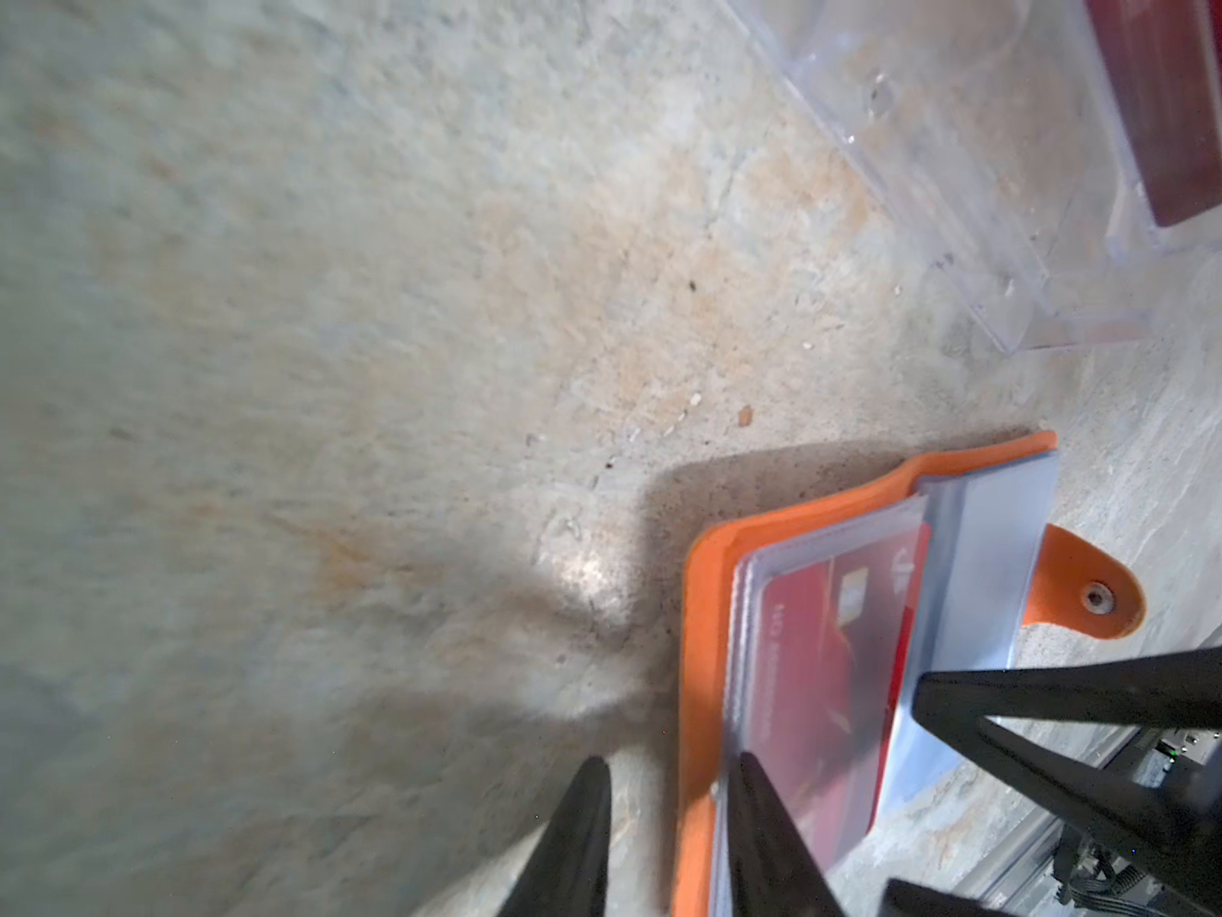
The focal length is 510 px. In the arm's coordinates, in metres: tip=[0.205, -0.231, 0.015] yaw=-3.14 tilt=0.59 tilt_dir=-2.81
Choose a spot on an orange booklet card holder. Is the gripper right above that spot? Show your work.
Orange booklet card holder: pixel (1072, 565)
Spot straight below the gripper: (634, 747)
Error right in the image ≈ 0.151 m
Error up in the image ≈ 0.008 m
Image right, in the arm's axes = (cos(yaw), sin(yaw)) = (cos(-3.14), sin(-3.14)) = (-1.000, -0.002)
Image up, in the arm's axes = (-sin(yaw), cos(yaw)) = (0.002, -1.000)
Move = error right × image right + error up × image up = 0.151 × (-1.000, -0.002) + 0.008 × (0.002, -1.000) = (-0.151, -0.008) m
Goal = tip + move = (0.205, -0.231) + (-0.151, -0.008) = (0.054, -0.239) m
Length of the move = √((-0.151)² + (-0.008)²) = 0.151 m
Lined up (within 0.02 m)? 0.151 ≥ 0.02, so no
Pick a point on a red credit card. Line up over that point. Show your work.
Red credit card: pixel (833, 609)
Spot straight below the gripper: (634, 747)
Error right in the image ≈ 0.043 m
Error up in the image ≈ 0.021 m
Image right, in the arm's axes = (cos(yaw), sin(yaw)) = (cos(-3.14), sin(-3.14)) = (-1.000, -0.002)
Image up, in the arm's axes = (-sin(yaw), cos(yaw)) = (0.002, -1.000)
Move = error right × image right + error up × image up = 0.043 × (-1.000, -0.002) + 0.021 × (0.002, -1.000) = (-0.043, -0.021) m
Goal = tip + move = (0.205, -0.231) + (-0.043, -0.021) = (0.162, -0.252) m
Length of the move = √((-0.043)² + (-0.021)²) = 0.048 m
Lined up to begin with (within 0.02 m)? 0.048 ≥ 0.02, so no
